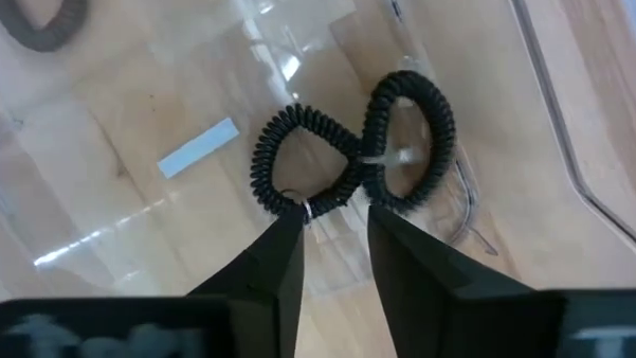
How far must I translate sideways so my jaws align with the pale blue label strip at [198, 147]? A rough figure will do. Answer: About 6 cm left, I think.
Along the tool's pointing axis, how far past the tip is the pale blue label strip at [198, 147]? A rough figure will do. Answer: 6 cm ahead.
